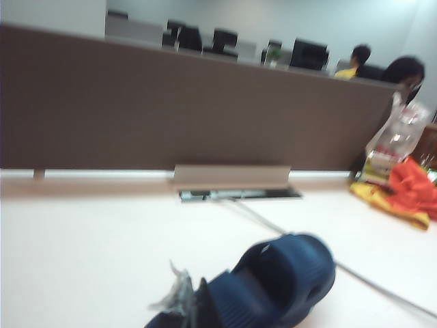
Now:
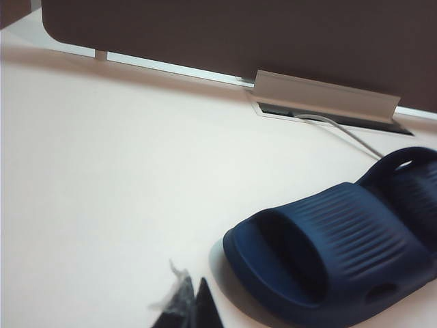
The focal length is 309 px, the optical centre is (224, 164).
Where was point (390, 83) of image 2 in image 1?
[281, 157]
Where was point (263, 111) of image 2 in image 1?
[182, 200]
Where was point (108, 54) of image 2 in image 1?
[46, 171]
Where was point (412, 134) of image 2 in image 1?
[301, 196]
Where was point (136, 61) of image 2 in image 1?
[71, 173]
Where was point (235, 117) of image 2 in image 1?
[159, 212]
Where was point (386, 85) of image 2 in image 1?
[279, 158]
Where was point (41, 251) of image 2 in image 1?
out of view
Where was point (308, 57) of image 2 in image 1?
[214, 149]
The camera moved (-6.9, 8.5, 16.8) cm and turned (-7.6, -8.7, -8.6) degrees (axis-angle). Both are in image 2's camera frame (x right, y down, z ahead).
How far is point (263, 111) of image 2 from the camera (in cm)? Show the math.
Same point in image 1: (182, 200)
Lens distortion: small
With the camera's turn undone = (182, 200) rotated by (7.6, 8.7, 8.6) degrees = (227, 156)
Parallax in y = 156 - 111 = 45 px
Pixels from centre = 156 - 164 = -8 px
Depth = (focal length · move down - pixels from centre · move ahead) / parallax = (309 · 8.5 - (-8) · 16.8) / 45 = (2626.5 - (-134.4)) / 45 = 2760.9 / 45 = 61.4 cm
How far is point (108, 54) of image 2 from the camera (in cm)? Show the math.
Same point in image 1: (46, 171)
Lens distortion: small
With the camera's turn undone = (46, 171) rotated by (7.6, 8.7, 8.6) degrees = (106, 109)
Parallax in y = 109 - 54 = 55 px
Pixels from centre = 109 - 164 = -55 px
Depth = (focal length · move down - pixels from centre · move ahead) / parallax = (309 · 8.5 - (-55) · 16.8) / 55 = (2626.5 - (-924)) / 55 = 3550.5 / 55 = 64.6 cm
